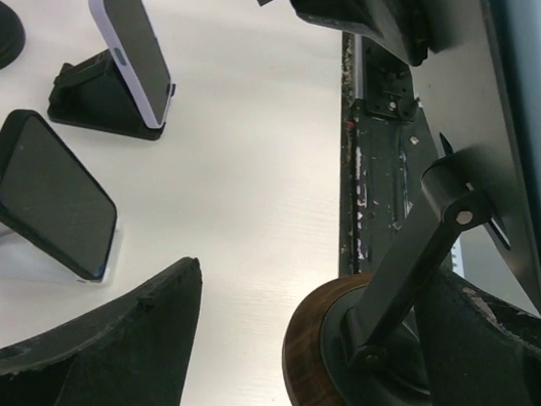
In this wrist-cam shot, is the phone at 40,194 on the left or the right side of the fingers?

left

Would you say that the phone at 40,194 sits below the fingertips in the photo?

no

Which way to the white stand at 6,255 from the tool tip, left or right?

left

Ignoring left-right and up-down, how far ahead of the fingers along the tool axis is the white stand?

137 millimeters

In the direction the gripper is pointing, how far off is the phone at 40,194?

119 millimeters

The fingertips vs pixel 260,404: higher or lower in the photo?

higher

